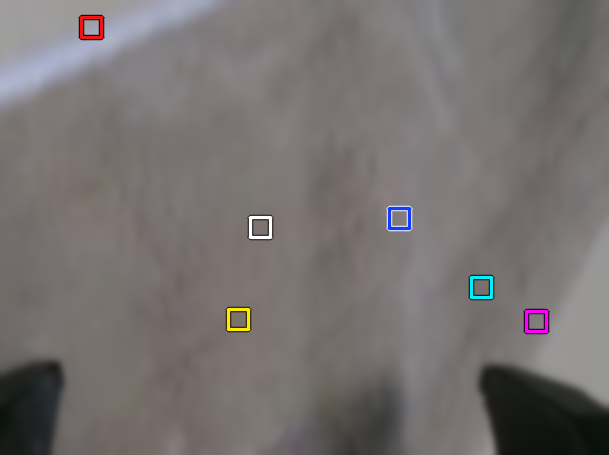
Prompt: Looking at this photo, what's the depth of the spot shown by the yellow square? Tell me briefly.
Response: 15.5 centimeters from the camera.

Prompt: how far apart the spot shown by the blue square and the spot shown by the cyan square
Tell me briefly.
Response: It comes to 3.3 centimeters.

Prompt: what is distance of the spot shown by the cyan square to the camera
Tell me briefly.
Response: About 20.2 centimeters from the camera.

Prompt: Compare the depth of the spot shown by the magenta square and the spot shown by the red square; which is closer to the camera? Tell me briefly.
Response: That's the spot shown by the red square.

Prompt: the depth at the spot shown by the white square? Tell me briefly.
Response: Depth: 16.8 centimeters.

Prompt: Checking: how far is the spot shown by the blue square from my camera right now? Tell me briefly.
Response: Around 18.7 centimeters.

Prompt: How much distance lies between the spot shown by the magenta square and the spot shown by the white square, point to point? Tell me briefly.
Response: roughly 8.8 centimeters

